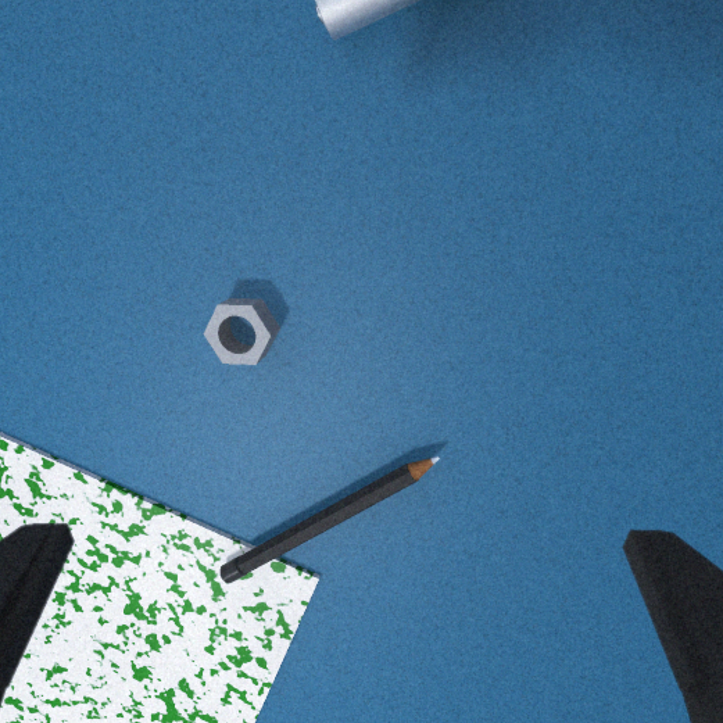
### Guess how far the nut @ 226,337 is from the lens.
about 7.8 inches

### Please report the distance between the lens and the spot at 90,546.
about 9.4 inches

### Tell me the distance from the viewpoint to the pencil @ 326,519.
about 8.2 inches

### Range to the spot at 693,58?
about 6.2 inches

